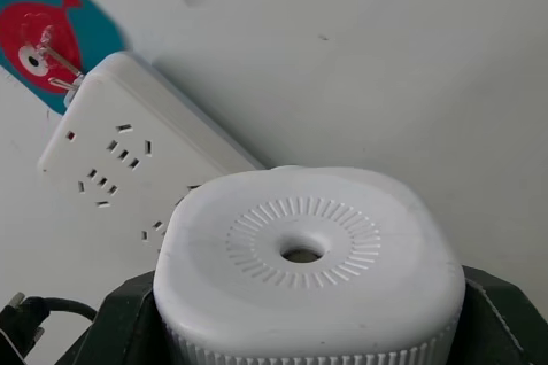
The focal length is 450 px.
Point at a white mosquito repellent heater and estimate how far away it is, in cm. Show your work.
Position in the image: (309, 285)
Endpoints: (166, 322), (455, 322)
Span in the image = 455 − 166 = 289 px
Physical span ≈ 4.7 cm
Distance = focal length × physical span ÷ span in the image = 450 × 4.7 ÷ 289 = 7.3 cm
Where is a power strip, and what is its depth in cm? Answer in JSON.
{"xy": [132, 145], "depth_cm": 20.3}
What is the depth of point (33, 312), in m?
0.178
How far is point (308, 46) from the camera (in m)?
0.191
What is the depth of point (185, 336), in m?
0.071
